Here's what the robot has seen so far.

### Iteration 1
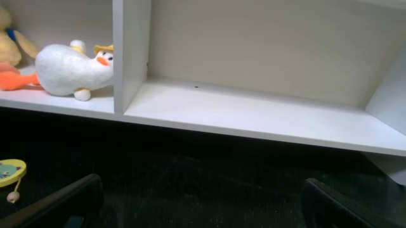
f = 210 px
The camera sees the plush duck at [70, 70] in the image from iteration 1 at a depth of 29.1 centimetres.

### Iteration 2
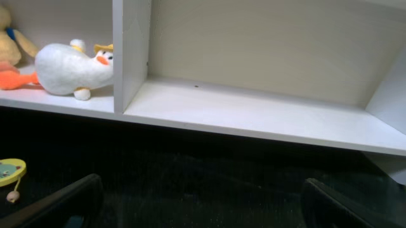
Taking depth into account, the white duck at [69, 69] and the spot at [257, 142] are 37.2 centimetres apart.
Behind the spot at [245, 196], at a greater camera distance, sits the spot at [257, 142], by 14.0 centimetres.
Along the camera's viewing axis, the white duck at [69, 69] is 29.0 centimetres out.
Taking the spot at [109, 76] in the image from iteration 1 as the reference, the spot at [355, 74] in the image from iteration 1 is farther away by 17.8 centimetres.
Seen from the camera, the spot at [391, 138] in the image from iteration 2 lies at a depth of 38.1 centimetres.
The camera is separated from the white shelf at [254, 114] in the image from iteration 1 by 37.3 centimetres.
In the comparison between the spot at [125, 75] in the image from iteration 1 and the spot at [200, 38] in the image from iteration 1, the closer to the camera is the spot at [125, 75] in the image from iteration 1.
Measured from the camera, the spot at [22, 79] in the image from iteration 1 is 31.3 centimetres away.
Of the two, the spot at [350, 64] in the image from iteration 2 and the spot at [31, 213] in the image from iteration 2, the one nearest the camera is the spot at [31, 213] in the image from iteration 2.
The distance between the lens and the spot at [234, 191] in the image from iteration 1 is 32.3 centimetres.
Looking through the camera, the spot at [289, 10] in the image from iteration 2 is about 41.9 centimetres away.
